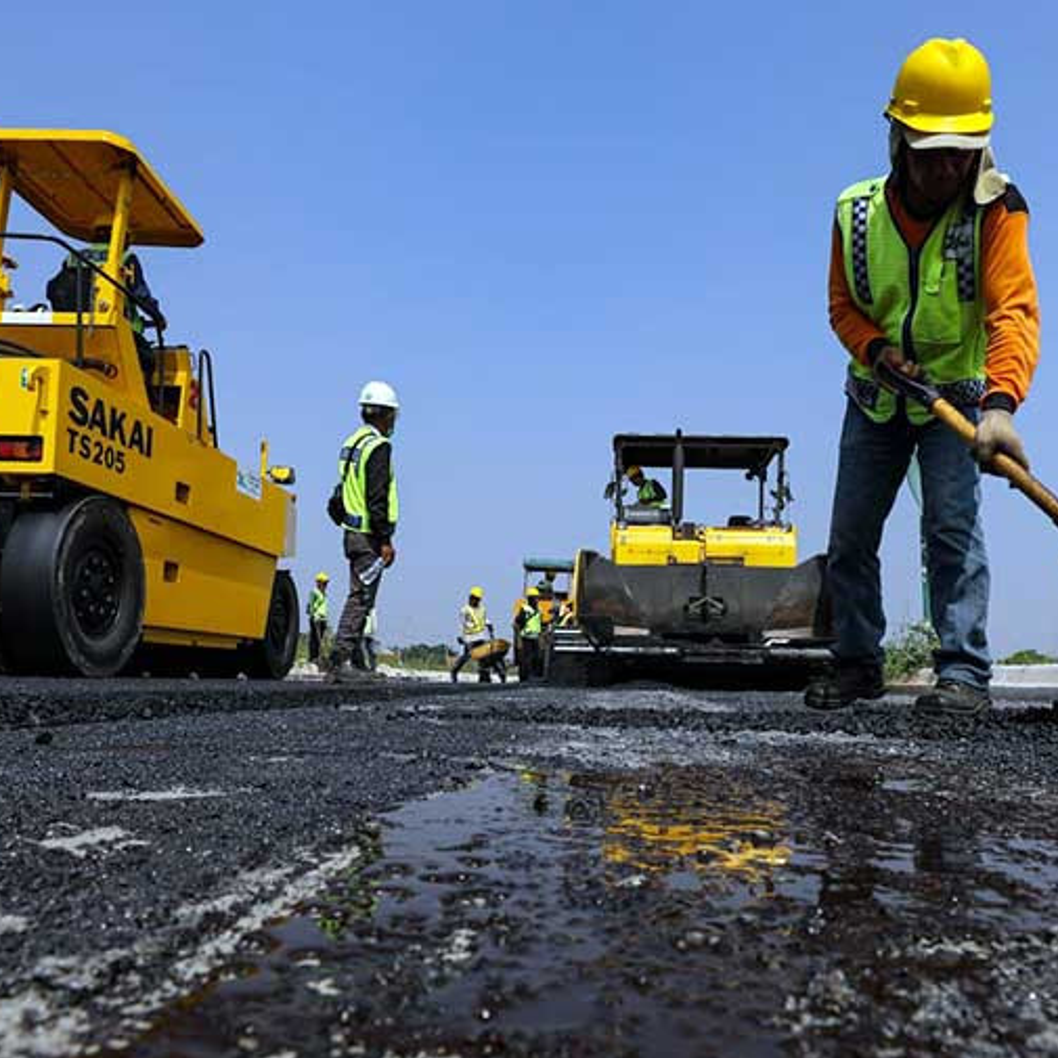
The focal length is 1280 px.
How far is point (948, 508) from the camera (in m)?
3.336
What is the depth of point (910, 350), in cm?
334.3
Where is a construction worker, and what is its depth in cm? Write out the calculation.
Location: (941, 336)
Opposite edges: (916, 707), (948, 40)
Size in the image = √((948 - 916)² + (707 - 40)²) = 668 px
Physical size ≈ 171.8 cm
Distance from the camera = focal length · physical size / size in the image = 1280 · 171.8 / 668 = 329.2 cm
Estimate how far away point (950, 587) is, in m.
3.345
